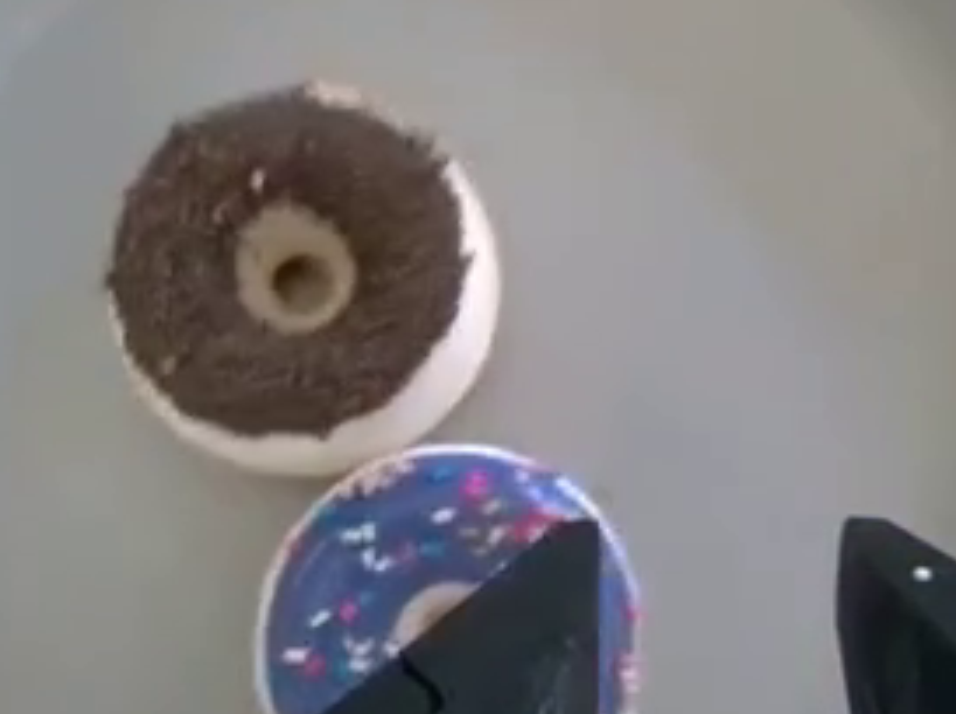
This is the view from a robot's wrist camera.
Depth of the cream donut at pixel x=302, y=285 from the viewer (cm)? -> Somewhere near 14.2 centimetres.
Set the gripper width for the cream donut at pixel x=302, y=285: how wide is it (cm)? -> About 4.8 centimetres across.
